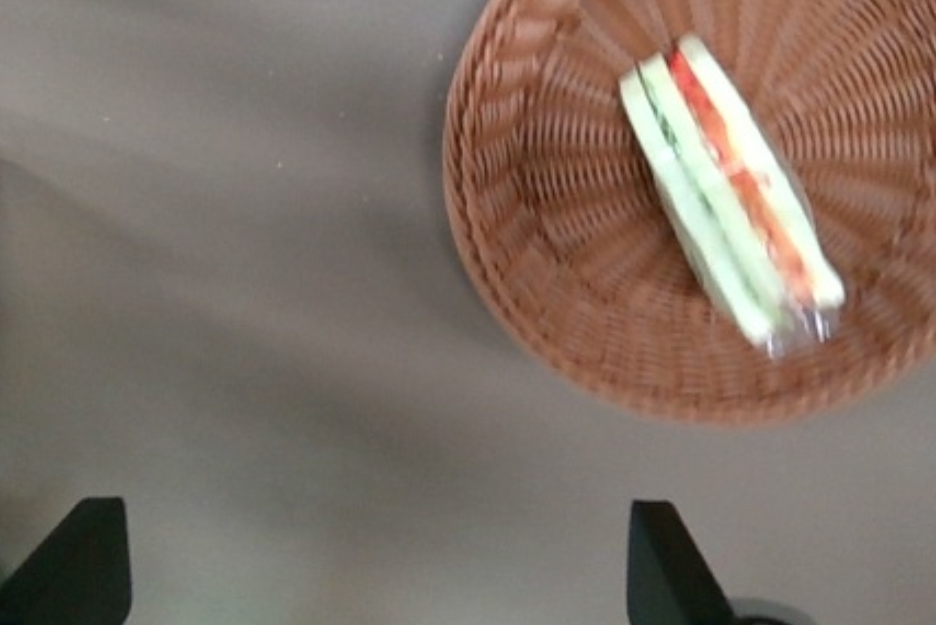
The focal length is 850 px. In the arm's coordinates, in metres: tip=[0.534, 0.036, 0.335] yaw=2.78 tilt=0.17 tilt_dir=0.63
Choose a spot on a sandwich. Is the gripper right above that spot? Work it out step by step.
Sandwich: at (733, 194)
Spot straight below the gripper: (471, 175)
Offset right in the image ≈ 0.122 m
Offset up in the image ≈ 0.000 m
Image right, in the arm's axes = (cos(yaw), sin(yaw)) = (cos(2.78), sin(2.78)) = (-0.935, 0.354)
Image up, in the arm's axes = (-sin(yaw), cos(yaw)) = (-0.354, -0.935)
Move = offset right × image right + offset up × image up = 0.122 × (-0.935, 0.354) + 0.000 × (-0.354, -0.935) = (-0.114, 0.043) m
New position = tip + move = (0.534, 0.036) + (-0.114, 0.043) = (0.420, 0.079) m
Distance to move = √((-0.114)² + 0.043²) = 0.122 m
Lined up (within 0.02 m)? 0.122 ≥ 0.02, so no
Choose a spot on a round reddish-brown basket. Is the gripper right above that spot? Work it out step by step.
Round reddish-brown basket: at (531, 253)
Spot straight below the gripper: (471, 175)
Offset right in the image ≈ 0.032 m
Offset up in the image ≈ -0.052 m
Image right, in the arm's axes = (cos(yaw), sin(yaw)) = (cos(2.78), sin(2.78)) = (-0.935, 0.354)
Image up, in the arm's axes = (-sin(yaw), cos(yaw)) = (-0.354, -0.935)
Move = offset right × image right + offset up × image up = 0.032 × (-0.935, 0.354) + (-0.052) × (-0.354, -0.935) = (-0.012, 0.060) m
New position = tip + move = (0.534, 0.036) + (-0.012, 0.060) = (0.522, 0.096) m
Distance to move = √((-0.012)² + 0.060²) = 0.061 m
Lined up (within 0.02 m)? 0.061 ≥ 0.02, so no
